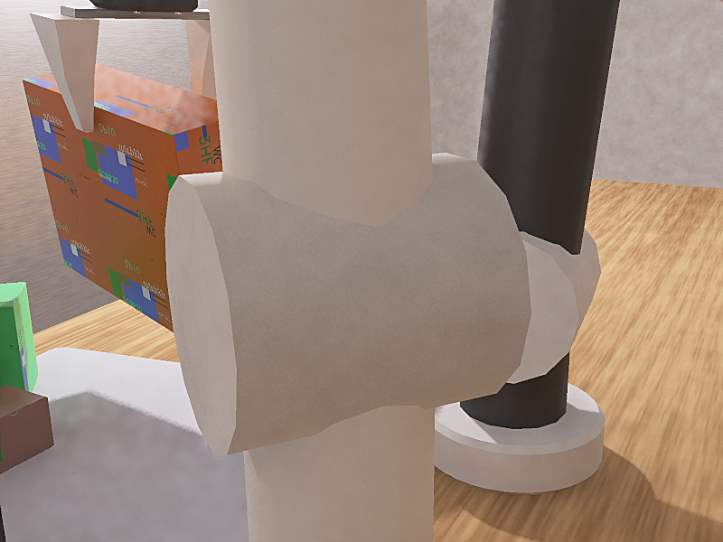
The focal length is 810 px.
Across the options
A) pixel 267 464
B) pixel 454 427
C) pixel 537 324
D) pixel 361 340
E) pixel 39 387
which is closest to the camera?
pixel 361 340

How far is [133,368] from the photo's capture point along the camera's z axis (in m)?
0.718

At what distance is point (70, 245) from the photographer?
690mm

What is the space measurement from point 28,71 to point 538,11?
0.782 metres

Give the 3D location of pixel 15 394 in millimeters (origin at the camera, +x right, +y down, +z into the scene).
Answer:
(-247, 88, 577)

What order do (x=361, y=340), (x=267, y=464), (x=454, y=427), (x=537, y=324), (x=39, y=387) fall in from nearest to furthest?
(x=361, y=340) → (x=267, y=464) → (x=537, y=324) → (x=454, y=427) → (x=39, y=387)

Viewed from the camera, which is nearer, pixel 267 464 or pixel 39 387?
pixel 267 464

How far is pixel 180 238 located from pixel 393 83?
0.307 ft

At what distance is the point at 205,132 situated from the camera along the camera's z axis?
0.526m

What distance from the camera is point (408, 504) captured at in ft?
0.967

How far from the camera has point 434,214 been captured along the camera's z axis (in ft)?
0.884

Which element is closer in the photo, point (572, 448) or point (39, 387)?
point (572, 448)

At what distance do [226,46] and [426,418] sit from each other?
0.485ft

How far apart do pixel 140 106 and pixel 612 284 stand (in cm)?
59.5

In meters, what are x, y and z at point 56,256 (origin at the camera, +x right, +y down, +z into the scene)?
(-0.416, -0.020, 1.100)

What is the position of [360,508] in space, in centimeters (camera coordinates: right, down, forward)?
(0.0, 8.4, 28.5)

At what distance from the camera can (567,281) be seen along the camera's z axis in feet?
1.543

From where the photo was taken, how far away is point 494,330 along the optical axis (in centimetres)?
27.4

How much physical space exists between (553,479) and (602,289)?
0.448 meters

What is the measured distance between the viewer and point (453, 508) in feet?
1.648

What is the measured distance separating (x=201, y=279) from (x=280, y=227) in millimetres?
35

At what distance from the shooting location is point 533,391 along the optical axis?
520 millimetres
